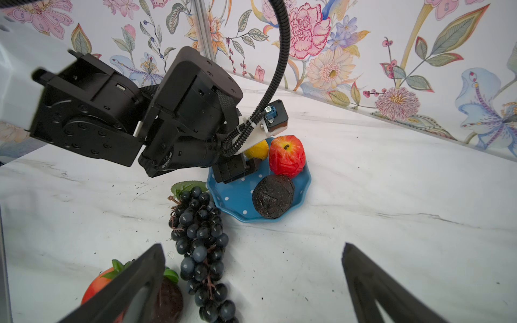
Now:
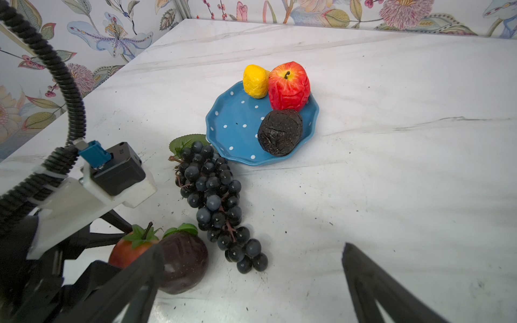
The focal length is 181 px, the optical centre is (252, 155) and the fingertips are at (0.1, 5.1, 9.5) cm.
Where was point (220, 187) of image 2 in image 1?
[209, 238]
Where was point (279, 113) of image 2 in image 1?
[274, 180]
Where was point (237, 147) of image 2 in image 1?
[232, 198]
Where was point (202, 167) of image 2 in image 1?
[196, 213]
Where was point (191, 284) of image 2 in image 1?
out of view
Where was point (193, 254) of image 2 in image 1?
[169, 306]
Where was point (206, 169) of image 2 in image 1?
[200, 216]
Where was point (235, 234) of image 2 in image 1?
[213, 290]
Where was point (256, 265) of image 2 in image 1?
out of view
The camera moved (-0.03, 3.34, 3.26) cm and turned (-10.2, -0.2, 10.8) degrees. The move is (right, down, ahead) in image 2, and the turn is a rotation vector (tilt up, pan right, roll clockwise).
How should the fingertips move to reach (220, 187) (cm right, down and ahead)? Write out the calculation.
Same point in image 1: (209, 238)
Lens distortion: small, but non-square pixels can throw off triangulation
Depth by eye ≈ 24.8 cm
Right of the camera ≈ -4.3 cm
Down from the camera ≈ 4.2 cm
From the fingertips = (right, down, depth) - fingertips = (-4.3, 4.2, 24.8) - (0.1, 5.1, 9.5) = (-4.4, -0.9, 15.3) cm
Between the fingers? no
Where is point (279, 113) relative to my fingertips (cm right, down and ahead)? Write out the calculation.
Same point in image 1: (274, 180)
Lens distortion: small, but non-square pixels can throw off triangulation
Depth by eye ≈ 25.2 cm
Right of the camera ≈ 3.8 cm
Down from the camera ≈ -5.4 cm
From the fingertips = (right, down, depth) - fingertips = (3.8, -5.4, 25.2) - (0.1, 5.1, 9.5) = (3.7, -10.5, 15.7) cm
Between the fingers? no
